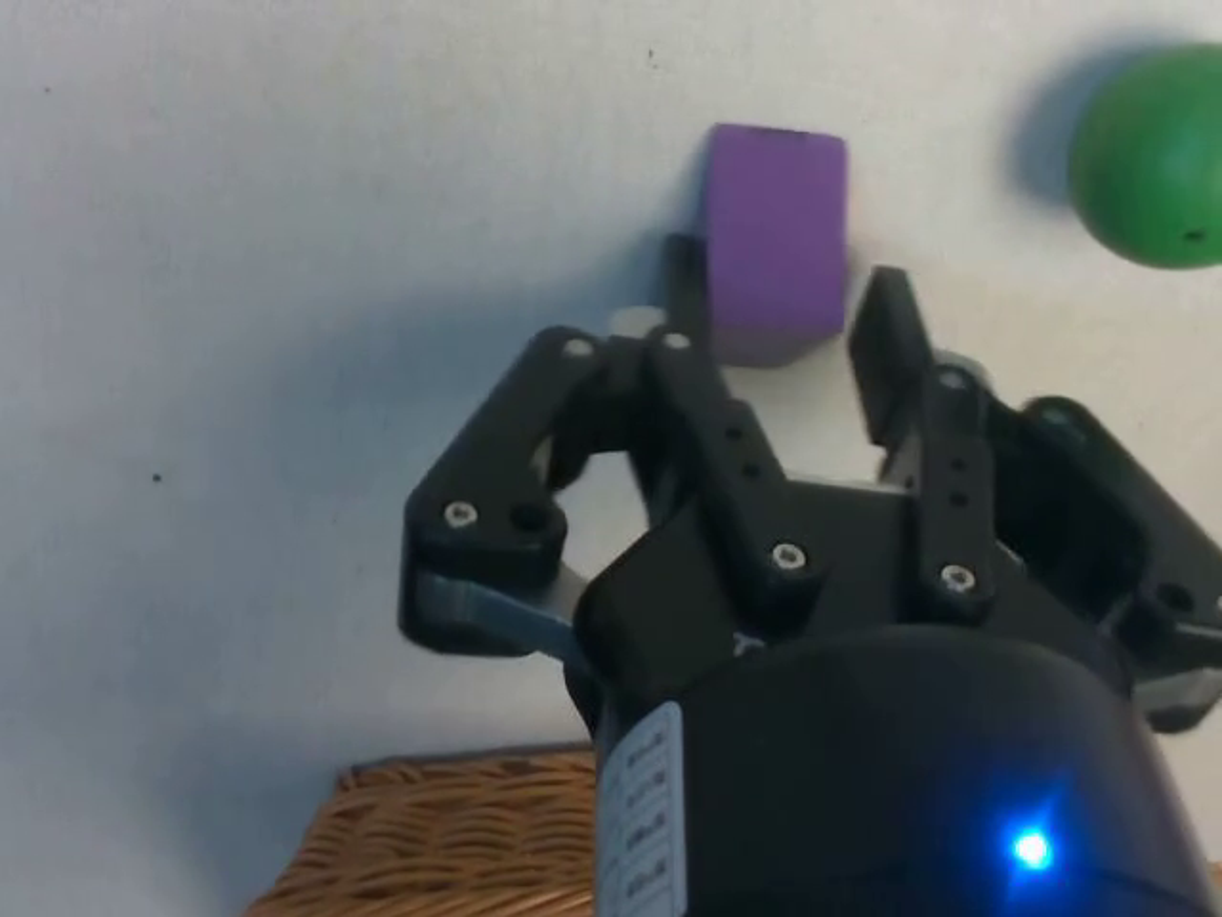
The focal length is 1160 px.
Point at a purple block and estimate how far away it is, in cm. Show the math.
Location: (778, 182)
Endpoints: (709, 245), (844, 245)
Apparent size = 844 − 709 = 135 px
Physical size ≈ 2.8 cm
Distance from the camera = focal length × physical size ÷ apparent size = 1160 × 2.8 ÷ 135 = 24.1 cm
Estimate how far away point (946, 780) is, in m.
0.105
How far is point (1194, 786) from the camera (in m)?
0.406
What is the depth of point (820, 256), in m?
0.233
